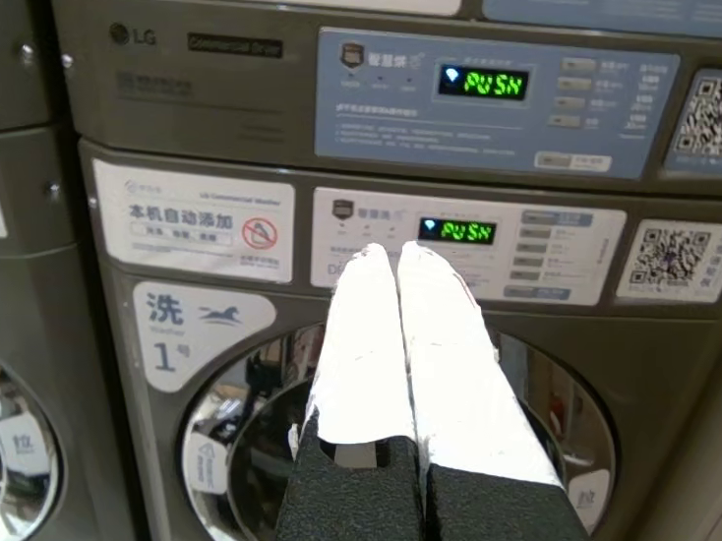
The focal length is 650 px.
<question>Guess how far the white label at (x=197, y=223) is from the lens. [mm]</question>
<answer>603 mm from the camera.</answer>
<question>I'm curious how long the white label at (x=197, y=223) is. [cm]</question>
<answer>About 18.8 cm, I think.</answer>
